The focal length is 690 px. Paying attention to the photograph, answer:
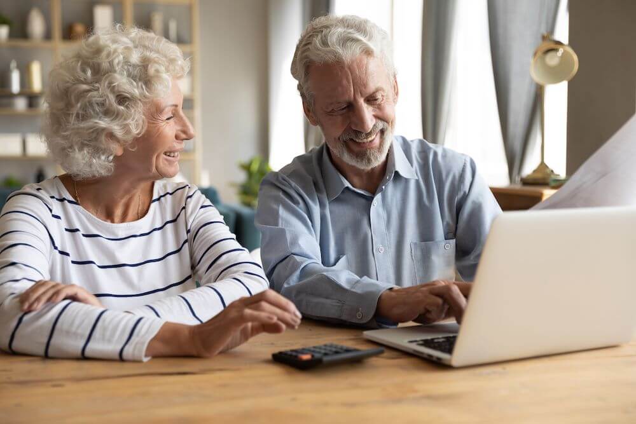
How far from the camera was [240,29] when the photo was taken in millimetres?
7863

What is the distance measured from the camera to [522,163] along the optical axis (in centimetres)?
367

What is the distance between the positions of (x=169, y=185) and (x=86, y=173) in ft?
0.76

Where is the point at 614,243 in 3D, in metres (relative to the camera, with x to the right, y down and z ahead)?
(0.45, 0.05, 1.04)

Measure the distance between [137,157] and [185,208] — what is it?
17cm

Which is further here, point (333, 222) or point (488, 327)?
point (333, 222)

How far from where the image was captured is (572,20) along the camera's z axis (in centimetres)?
325

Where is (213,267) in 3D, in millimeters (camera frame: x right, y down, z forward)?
(-232, 123, 1520)

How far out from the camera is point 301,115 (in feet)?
23.9

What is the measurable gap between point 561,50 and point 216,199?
119 inches

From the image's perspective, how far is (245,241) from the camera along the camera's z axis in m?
4.82

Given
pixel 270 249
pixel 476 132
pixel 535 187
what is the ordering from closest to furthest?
1. pixel 270 249
2. pixel 535 187
3. pixel 476 132

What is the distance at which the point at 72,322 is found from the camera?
1144 millimetres

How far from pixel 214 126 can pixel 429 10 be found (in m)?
3.92

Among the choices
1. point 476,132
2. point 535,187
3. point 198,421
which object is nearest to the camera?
point 198,421

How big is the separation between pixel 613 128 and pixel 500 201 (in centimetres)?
58

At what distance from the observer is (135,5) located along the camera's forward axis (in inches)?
283

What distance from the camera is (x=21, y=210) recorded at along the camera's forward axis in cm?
146

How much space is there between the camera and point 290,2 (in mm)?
7387

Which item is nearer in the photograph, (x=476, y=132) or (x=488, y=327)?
(x=488, y=327)

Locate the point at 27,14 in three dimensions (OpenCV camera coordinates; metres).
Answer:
(-3.01, -2.04, 7.10)

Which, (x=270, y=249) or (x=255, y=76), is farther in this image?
(x=255, y=76)

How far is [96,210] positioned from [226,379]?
0.75 meters
